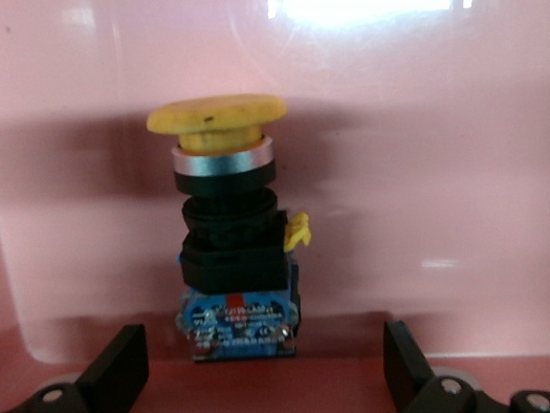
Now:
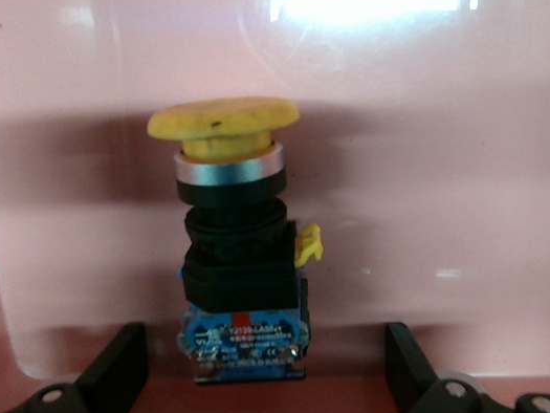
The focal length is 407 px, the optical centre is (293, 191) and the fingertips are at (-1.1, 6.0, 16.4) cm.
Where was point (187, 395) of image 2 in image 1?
[186, 376]
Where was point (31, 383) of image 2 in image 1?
[40, 367]
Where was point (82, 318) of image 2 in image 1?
[87, 306]
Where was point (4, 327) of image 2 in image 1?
[15, 315]
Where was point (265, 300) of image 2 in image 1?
[257, 282]
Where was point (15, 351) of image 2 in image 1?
[24, 337]
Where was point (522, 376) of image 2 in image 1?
[503, 356]
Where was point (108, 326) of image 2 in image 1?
[111, 315]
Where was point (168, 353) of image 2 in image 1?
[168, 339]
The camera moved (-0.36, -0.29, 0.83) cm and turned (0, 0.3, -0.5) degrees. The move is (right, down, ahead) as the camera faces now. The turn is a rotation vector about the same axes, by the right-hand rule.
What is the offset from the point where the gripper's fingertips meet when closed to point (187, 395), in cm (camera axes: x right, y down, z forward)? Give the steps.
Same point in image 1: (186, 376)
Lens distortion: small
Without the rotation = (186, 376) rotated by (0, -0.3, 0.5) degrees = (182, 375)
Parallax in y = 375 − 395 = -20 px
Pixels from centre = 375 − 191 = 184 px
Depth = (focal length × move down − pixels from centre × move ahead) / parallax = (407 × (-0.29) − 184 × 0.83) / (-20) = (-118.03 − 152.72) / (-20) = -270.75 / (-20) = 13.5 cm
Right of the camera = (x − centre x) × depth / focal length = (187 − 293) × 13.5 / 407 = -3.5 cm
Down from the camera = (y − centre y) × depth / focal length = (395 − 191) × 13.5 / 407 = 6.8 cm
Offset = (right, down, depth) − fingertips = (-3.5, 6.8, 13.5) − (-1.1, 6.0, 16.4) = (-2.4, 0.8, -2.9) cm
Between the fingers? maybe
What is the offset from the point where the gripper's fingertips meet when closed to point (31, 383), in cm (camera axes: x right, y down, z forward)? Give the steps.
Same point in image 1: (40, 367)
Lens distortion: small
Without the rotation = (40, 367) rotated by (0, -0.3, 0.5) degrees = (36, 365)
Parallax in y = 365 − 383 = -18 px
Pixels from centre = 365 − 191 = 174 px
Depth = (focal length × move down − pixels from centre × move ahead) / parallax = (407 × (-0.29) − 174 × 0.83) / (-18) = (-118.03 − 144.42) / (-18) = -262.45 / (-18) = 14.6 cm
Right of the camera ≈ -9.5 cm
Down from the camera ≈ 7.0 cm
Offset = (right, down, depth) − fingertips = (-9.5, 7.0, 14.6) − (-1.1, 6.0, 16.4) = (-8.4, 1.0, -1.8) cm
Between the fingers? no
